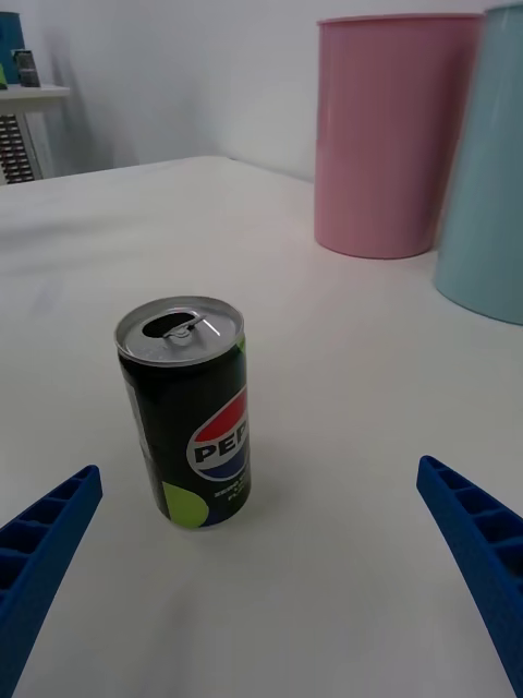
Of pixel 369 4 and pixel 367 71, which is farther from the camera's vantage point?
pixel 369 4

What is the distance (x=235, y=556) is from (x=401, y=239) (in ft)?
1.292

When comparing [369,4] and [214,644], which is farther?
[369,4]

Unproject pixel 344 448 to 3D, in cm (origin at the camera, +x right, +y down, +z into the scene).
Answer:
(5.3, 5.8, 25.6)

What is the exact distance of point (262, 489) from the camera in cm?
23.3

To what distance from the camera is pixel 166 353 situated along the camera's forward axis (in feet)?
0.523

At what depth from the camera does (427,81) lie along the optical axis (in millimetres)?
383

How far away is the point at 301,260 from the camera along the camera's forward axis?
0.495 meters

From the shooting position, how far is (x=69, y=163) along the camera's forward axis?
2.135 m

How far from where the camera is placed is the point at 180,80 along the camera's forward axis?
1.019 m

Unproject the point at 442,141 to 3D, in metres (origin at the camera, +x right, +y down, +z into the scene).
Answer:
(0.184, -0.209, 0.420)

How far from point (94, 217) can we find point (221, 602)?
0.601m

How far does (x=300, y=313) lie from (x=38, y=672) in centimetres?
30.5

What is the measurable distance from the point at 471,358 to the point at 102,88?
158.8cm

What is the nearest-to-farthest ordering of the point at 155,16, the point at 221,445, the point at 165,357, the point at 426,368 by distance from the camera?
the point at 165,357 < the point at 221,445 < the point at 426,368 < the point at 155,16

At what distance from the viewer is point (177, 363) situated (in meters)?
0.155

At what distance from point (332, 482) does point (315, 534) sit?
0.034 metres

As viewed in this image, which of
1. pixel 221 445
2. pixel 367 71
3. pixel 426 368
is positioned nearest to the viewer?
pixel 221 445

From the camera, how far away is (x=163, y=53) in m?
1.041

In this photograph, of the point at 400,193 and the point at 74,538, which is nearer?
the point at 74,538

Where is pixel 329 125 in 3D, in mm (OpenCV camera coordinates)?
(76, -236, 443)

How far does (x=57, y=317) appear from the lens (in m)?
0.393

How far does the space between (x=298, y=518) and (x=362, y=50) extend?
40.1cm
